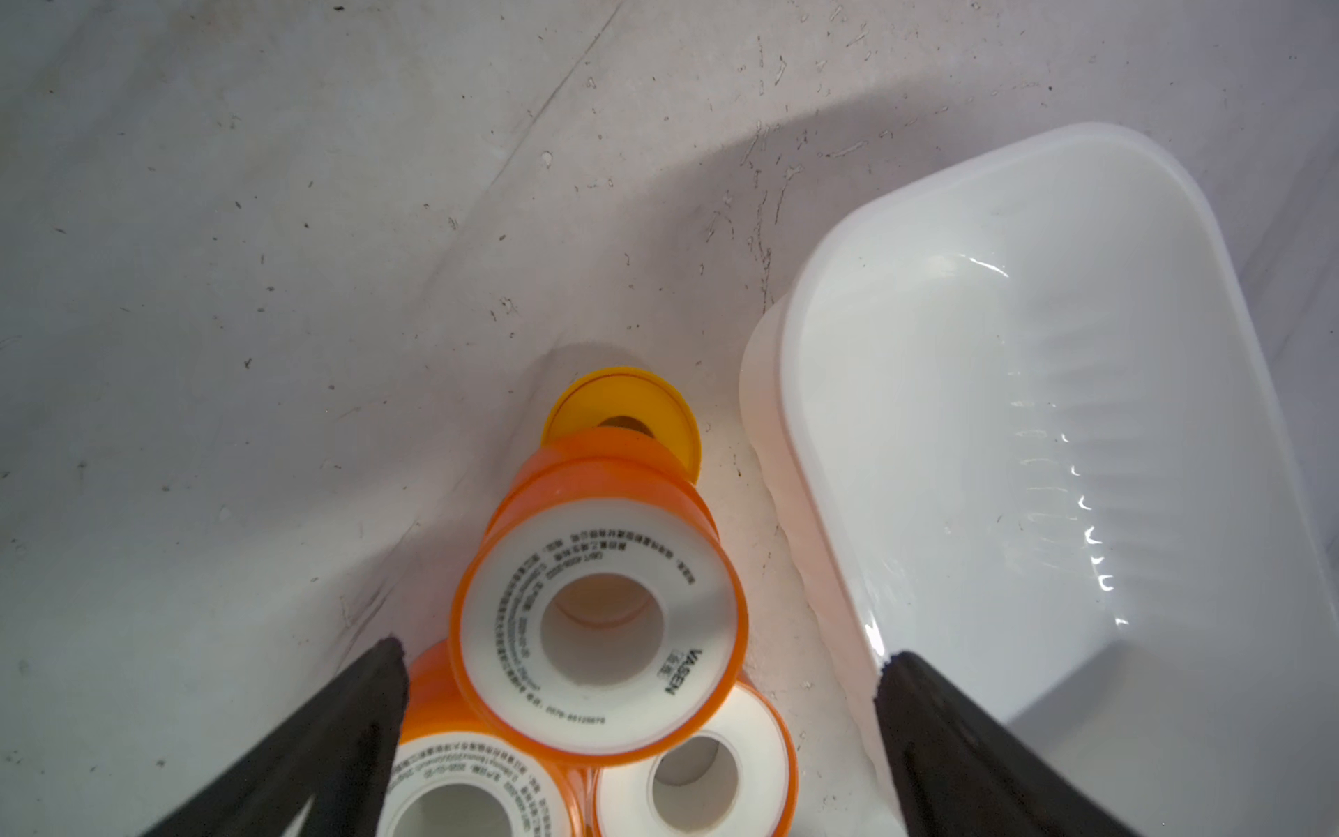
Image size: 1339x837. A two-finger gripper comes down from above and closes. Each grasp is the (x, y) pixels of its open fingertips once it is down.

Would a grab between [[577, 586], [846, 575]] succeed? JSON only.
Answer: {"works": false, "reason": "finger_hits_object"}

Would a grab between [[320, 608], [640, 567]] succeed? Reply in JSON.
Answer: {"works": false, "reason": "finger_hits_object"}

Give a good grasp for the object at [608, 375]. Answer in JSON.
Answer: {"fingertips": [[435, 547], [746, 539]]}

